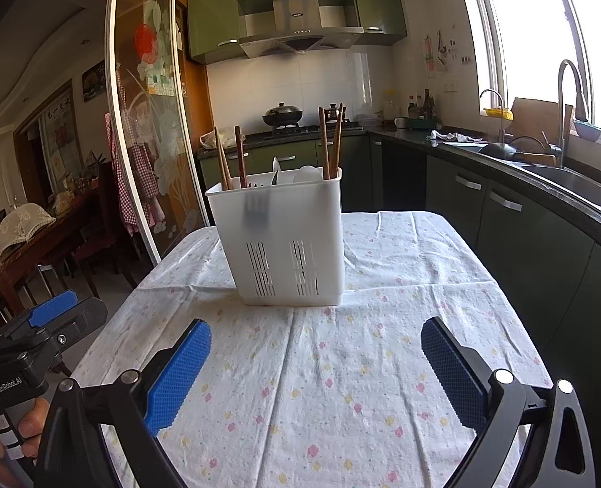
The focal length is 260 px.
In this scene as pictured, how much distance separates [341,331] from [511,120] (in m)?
1.38

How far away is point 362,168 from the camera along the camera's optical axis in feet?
6.24

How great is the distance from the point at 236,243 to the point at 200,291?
145 millimetres

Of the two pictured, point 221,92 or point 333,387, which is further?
point 221,92

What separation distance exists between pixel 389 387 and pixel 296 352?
10.5cm

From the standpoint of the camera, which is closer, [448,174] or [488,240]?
[488,240]

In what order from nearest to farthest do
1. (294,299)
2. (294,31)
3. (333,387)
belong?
(333,387), (294,299), (294,31)

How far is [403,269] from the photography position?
36.1cm

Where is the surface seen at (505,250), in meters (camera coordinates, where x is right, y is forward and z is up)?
(0.570, 0.561, -0.015)

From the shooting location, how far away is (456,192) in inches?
31.11

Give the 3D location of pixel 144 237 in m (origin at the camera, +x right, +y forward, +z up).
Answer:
(-0.763, 1.104, 0.036)

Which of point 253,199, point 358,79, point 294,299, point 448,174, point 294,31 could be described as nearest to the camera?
point 253,199

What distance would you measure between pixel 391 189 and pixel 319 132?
0.73m

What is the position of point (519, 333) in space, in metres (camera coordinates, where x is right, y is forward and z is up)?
(0.252, 0.207, -0.103)

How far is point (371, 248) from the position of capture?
1.405 feet

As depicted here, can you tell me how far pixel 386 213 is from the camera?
55.1 centimetres

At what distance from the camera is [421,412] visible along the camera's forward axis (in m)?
0.17

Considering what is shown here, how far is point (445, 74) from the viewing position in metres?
1.33

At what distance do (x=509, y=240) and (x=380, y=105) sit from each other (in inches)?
82.50

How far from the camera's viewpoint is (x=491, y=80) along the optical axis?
1.01m

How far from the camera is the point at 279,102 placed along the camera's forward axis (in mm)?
2116

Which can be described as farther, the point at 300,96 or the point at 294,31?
the point at 300,96

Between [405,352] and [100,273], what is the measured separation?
9.377ft
